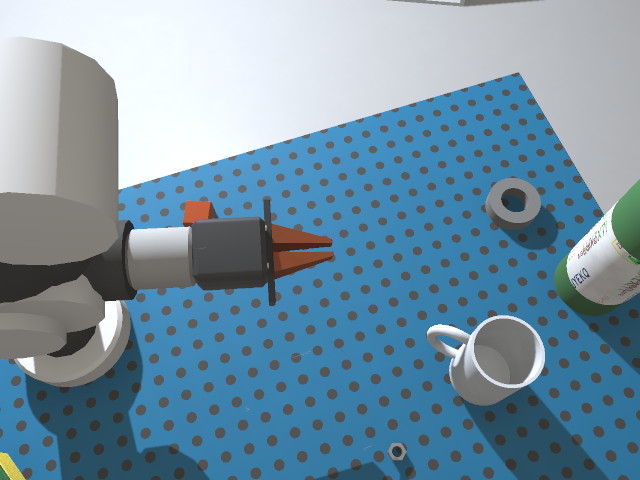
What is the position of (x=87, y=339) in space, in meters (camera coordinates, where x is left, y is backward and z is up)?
(0.242, -0.604, -0.103)

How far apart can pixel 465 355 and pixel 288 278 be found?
222mm

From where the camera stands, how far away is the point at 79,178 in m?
0.307

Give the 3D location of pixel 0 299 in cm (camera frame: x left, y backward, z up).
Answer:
(24.5, -44.5, -4.6)

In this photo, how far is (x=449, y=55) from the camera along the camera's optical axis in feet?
5.895

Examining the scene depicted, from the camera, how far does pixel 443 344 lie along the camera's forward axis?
603 mm

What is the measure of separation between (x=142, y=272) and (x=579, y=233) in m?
0.495

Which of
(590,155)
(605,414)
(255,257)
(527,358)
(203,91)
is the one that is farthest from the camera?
(203,91)

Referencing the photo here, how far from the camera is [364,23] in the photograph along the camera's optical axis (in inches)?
73.10

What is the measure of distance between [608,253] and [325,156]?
347mm

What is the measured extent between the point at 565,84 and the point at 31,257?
5.671ft

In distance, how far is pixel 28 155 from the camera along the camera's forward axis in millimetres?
295

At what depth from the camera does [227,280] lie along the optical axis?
0.502m

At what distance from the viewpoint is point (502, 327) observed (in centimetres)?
56.1

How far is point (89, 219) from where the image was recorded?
31.9 cm

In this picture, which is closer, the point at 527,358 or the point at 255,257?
the point at 255,257

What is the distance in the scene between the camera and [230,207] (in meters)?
0.708

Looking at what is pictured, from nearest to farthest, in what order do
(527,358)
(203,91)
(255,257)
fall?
(255,257) → (527,358) → (203,91)

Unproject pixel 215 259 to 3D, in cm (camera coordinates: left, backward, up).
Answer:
(8.9, -49.6, -1.7)

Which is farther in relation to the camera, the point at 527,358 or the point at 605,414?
the point at 605,414

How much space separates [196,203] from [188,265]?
195 mm

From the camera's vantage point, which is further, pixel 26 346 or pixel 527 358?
pixel 527 358

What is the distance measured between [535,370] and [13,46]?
0.473 meters
